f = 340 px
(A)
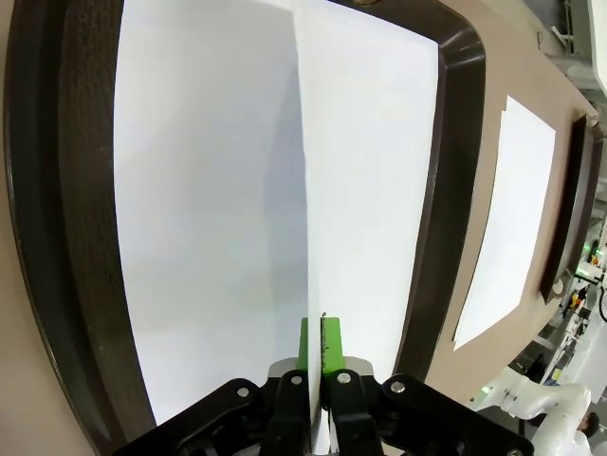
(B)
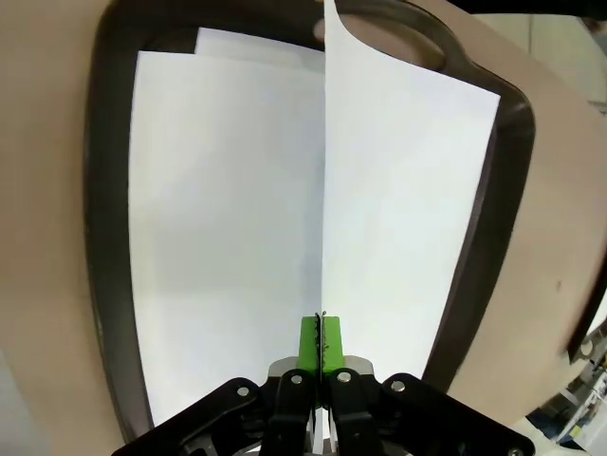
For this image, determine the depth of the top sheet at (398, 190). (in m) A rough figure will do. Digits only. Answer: 0.22
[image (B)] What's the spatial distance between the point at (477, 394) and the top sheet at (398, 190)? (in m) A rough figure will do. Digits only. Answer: 0.36
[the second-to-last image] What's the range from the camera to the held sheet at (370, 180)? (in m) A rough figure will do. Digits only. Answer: 0.22
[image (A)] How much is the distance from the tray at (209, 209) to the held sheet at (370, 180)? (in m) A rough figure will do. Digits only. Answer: 0.11
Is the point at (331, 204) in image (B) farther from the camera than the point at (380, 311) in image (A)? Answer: No
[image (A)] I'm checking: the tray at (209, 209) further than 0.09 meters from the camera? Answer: Yes
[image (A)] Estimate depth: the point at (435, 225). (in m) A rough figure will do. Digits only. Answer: 0.27
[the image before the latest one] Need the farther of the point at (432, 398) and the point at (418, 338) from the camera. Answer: point at (418, 338)
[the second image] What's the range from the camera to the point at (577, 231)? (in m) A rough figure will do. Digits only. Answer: 0.37
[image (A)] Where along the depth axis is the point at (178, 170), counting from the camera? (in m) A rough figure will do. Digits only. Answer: 0.15
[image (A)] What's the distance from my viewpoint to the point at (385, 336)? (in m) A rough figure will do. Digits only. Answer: 0.29
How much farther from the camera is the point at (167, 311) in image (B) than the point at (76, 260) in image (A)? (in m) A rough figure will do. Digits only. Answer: 0.06
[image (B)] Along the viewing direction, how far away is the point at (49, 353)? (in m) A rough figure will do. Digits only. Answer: 0.17
